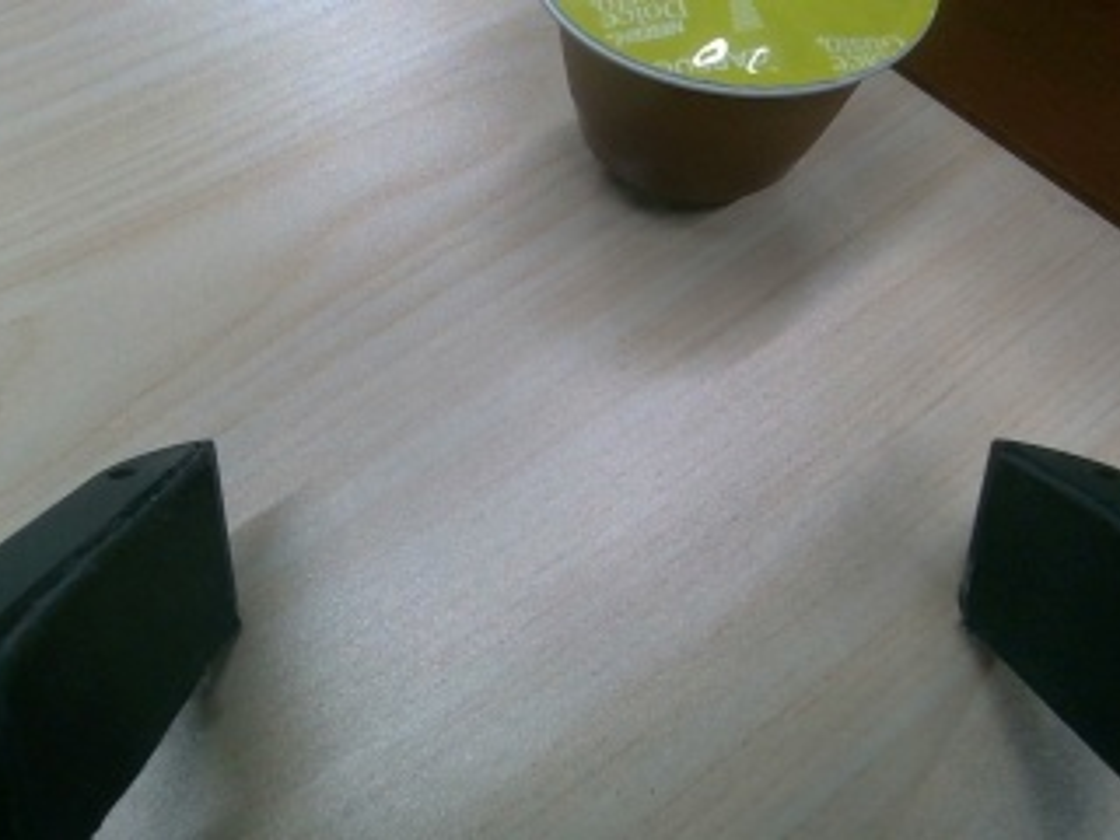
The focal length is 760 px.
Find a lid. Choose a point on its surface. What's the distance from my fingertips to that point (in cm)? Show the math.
Where the fingertips would meet: pixel (583, 470), depth ≈ 11.4 cm
Lid: pixel (747, 47), depth ≈ 9.3 cm
Forward = object depth - fingertip depth = 9.3 - 11.4 = -2.1 cm
Right of the fingertips ≈ 1.8 cm
Down from the fingertips ≈ -5.3 cm
Straight-line distance = √(forward² + right² + down²) = √((-2.1)² + 1.8² + (-5.3)²) = 6.0 cm
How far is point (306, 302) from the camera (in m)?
0.123
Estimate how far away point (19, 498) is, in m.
0.109
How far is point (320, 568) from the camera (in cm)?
10.5
